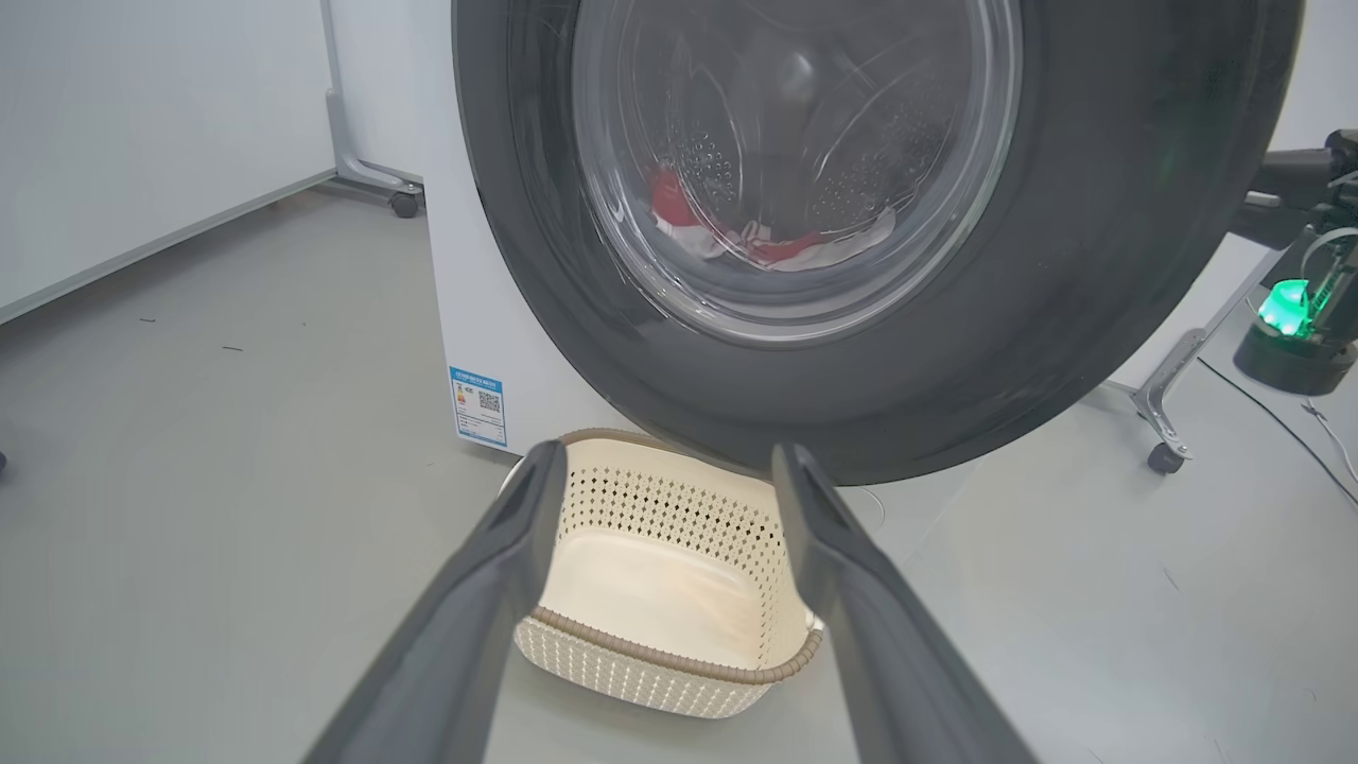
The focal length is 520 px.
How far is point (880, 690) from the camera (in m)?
0.061
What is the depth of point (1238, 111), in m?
0.193
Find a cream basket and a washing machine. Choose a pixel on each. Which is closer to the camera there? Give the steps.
Cream basket: pixel (672, 624), depth: about 57.6 cm
Washing machine: pixel (828, 226), depth: about 48.1 cm
Depths: 48.1 < 57.6
Answer: washing machine
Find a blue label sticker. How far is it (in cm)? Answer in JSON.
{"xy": [479, 391], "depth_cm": 62.6}
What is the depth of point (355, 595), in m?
0.535
